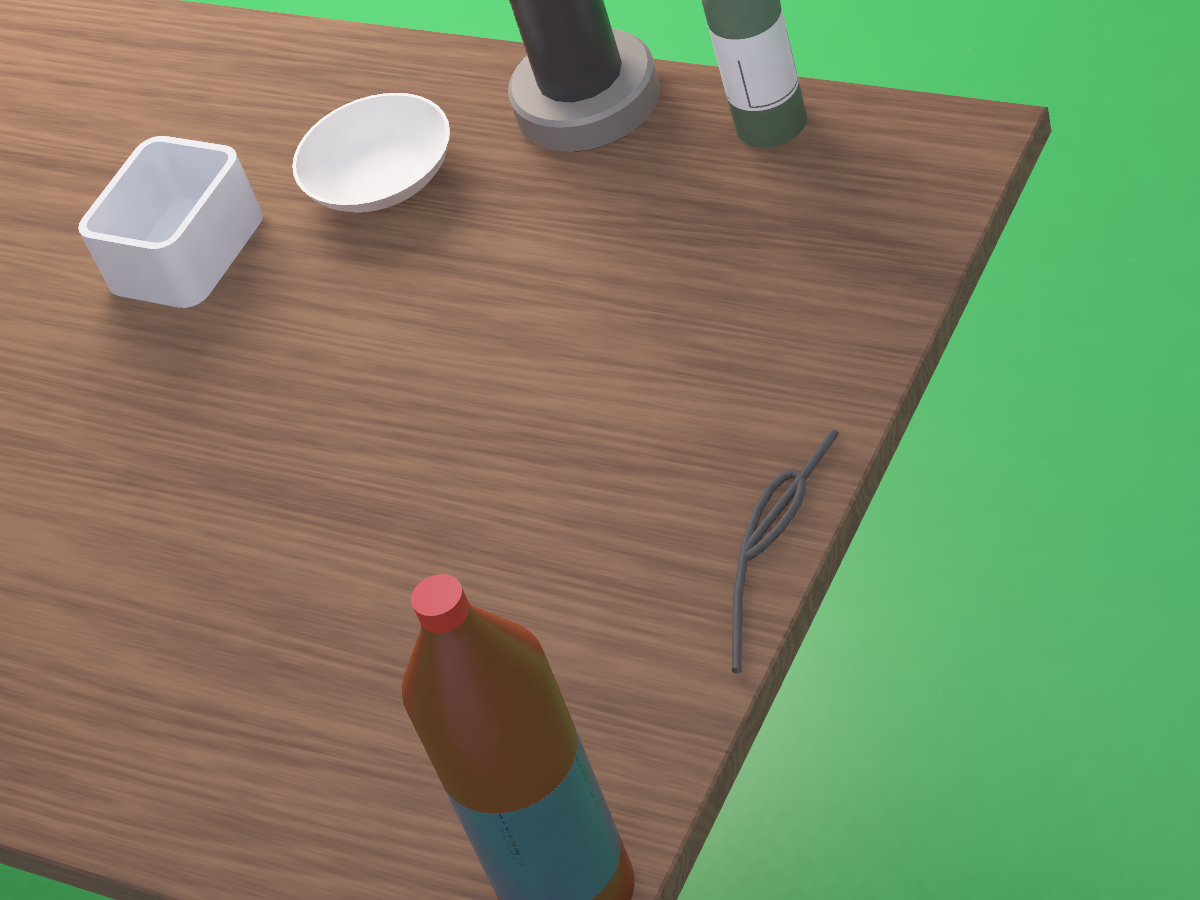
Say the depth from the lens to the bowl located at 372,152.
226 cm
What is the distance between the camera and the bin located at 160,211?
227 cm
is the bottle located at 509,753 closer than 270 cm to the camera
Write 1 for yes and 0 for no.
1
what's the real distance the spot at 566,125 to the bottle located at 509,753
78 cm
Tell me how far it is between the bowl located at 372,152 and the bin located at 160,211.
19 cm
